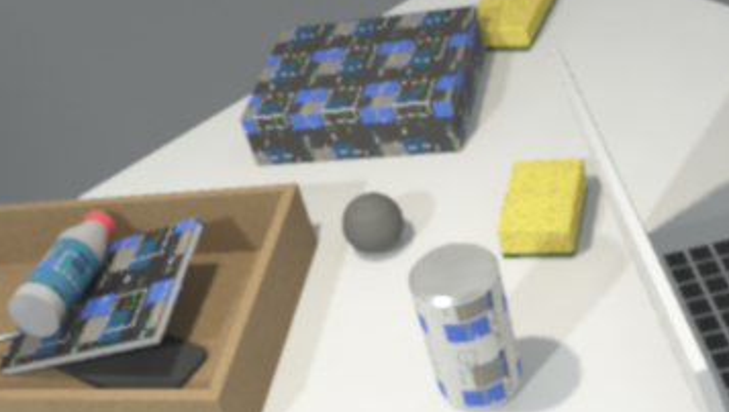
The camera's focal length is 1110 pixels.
Q1. In this photo, does point (203,156) lie less than 80 centimeters from the point the shot was taken from? Answer in JSON.
A1. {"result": false}

Q2. Quick one: depth of the ball at (372,223), in centimeters? Answer in JSON.
A2. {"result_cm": 99.4}

Q3. Quick sanity check: point (248,376) more than 50 centimeters out from the camera? Answer in JSON.
A3. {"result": true}

